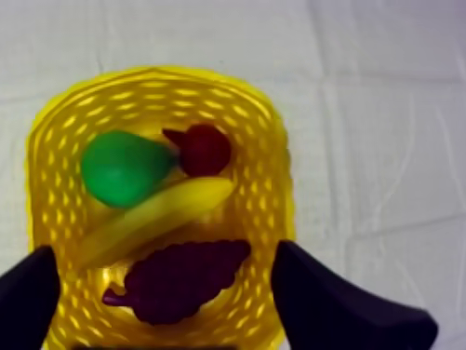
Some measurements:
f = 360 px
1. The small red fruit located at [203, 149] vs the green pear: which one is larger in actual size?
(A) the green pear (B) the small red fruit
A
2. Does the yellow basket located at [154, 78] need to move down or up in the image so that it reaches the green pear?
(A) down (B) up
A
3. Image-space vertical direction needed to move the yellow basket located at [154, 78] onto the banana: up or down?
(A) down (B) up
A
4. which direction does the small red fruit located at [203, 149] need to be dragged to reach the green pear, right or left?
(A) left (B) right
A
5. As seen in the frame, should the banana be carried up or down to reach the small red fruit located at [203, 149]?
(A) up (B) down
A
